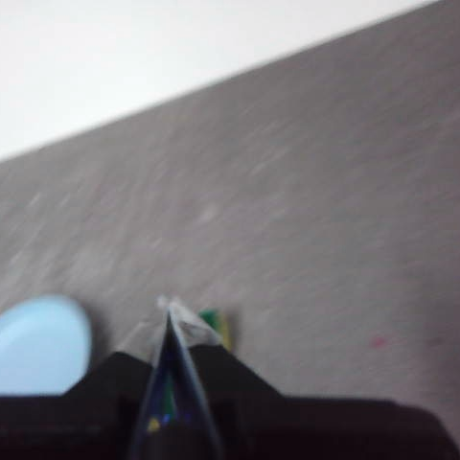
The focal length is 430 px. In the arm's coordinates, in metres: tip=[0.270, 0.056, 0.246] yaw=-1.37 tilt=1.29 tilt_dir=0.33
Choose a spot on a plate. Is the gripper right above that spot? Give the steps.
Plate: at (25, 350)
Spot straight below the gripper: below the picture
Error right in the picture ≈ -0.282 m
Error up in the picture ≈ 0.216 m
Picture right, in the arm's axes = (cos(yaw), sin(yaw)) = (cos(-1.37), sin(-1.37)) = (0.199, -0.980)
Picture up, in the arm's axes = (-sin(yaw), cos(yaw)) = (0.980, 0.199)
Move = error right · picture right + error up · picture up = -0.282 · (0.199, -0.980) + 0.216 · (0.980, 0.199) = (0.156, 0.319) m
New position = tip + move = (0.270, 0.056) + (0.156, 0.319) = (0.426, 0.375) m
Length of the move = √(0.156² + 0.319²) = 0.355 m
Lined up (within 0.02 m)? 0.355 ≥ 0.02, so no
